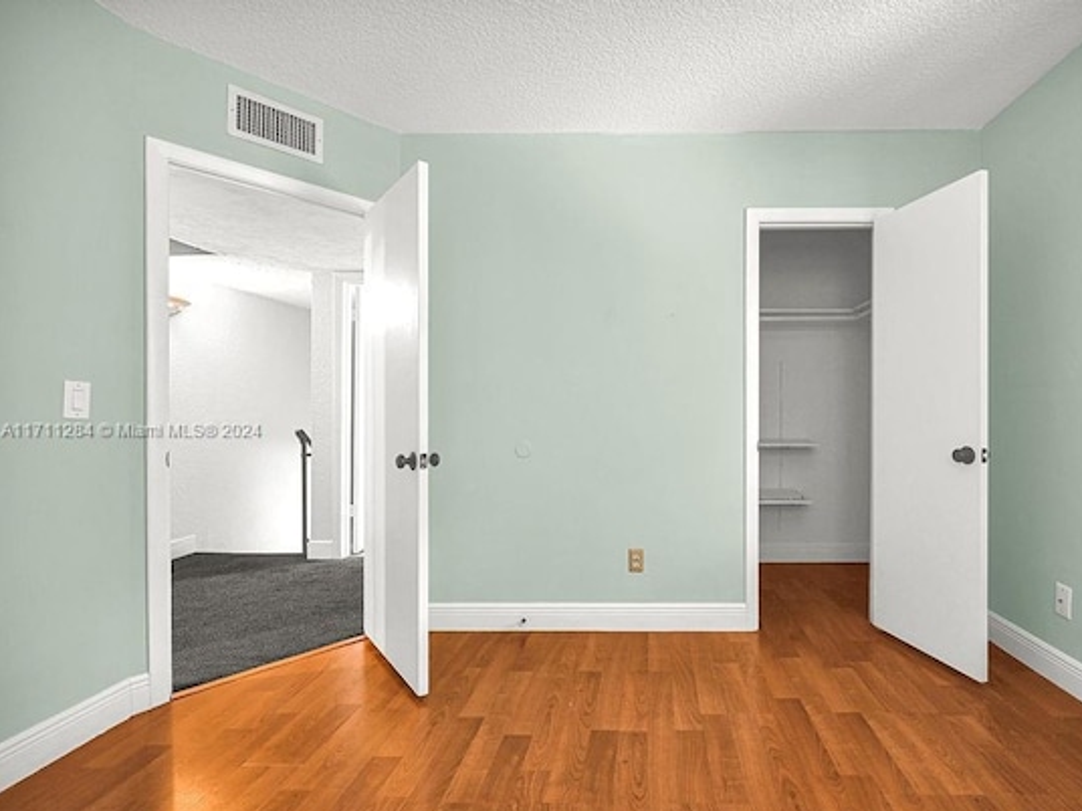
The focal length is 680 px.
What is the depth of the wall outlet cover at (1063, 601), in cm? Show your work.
Endpoints: (1063, 583), (1063, 618)
Real span ~ 13.5 cm
Span in the image = 618 - 583 = 35 px
Depth = focal length * real span / span in the image = 680 * 13.5 / 35 = 262.3 cm
